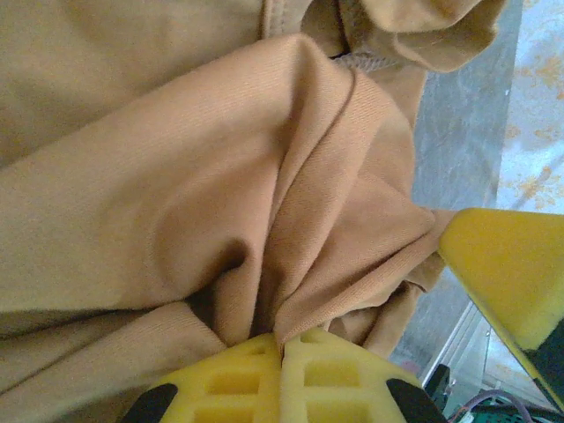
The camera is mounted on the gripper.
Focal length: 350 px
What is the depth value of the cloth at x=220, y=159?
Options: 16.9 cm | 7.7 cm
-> 7.7 cm
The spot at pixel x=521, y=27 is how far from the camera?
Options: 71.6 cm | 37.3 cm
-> 37.3 cm
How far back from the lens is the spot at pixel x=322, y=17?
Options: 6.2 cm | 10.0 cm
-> 10.0 cm
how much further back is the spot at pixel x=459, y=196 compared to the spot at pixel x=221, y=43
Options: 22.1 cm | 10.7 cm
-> 22.1 cm
